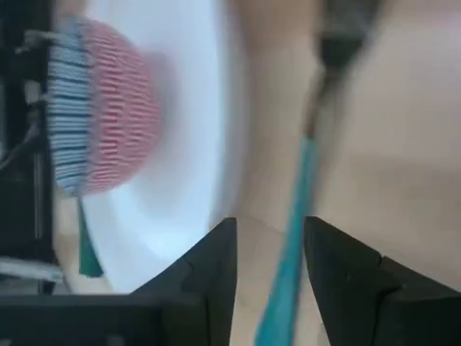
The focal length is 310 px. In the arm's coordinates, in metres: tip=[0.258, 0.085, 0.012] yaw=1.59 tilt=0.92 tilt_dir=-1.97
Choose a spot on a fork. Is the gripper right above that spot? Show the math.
Fork: pixel (296, 216)
Spot straight below the gripper: (329, 216)
Error right in the image ≈ -0.018 m
Error up in the image ≈ -0.003 m
Image right, in the arm's axes = (cos(yaw), sin(yaw)) = (cos(1.59), sin(1.59)) = (-0.019, 1.000)
Image up, in the arm's axes = (-sin(yaw), cos(yaw)) = (-1.000, -0.019)
Move = error right × image right + error up × image up = -0.018 × (-0.019, 1.000) + (-0.003) × (-1.000, -0.019) = (0.003, -0.018) m
Goal = tip + move = (0.258, 0.085) + (0.003, -0.018) = (0.261, 0.067) m
Length of the move = √(0.003² + (-0.018)²) = 0.018 m
Lined up (within 0.02 m)? 0.018 < 0.02, so yes
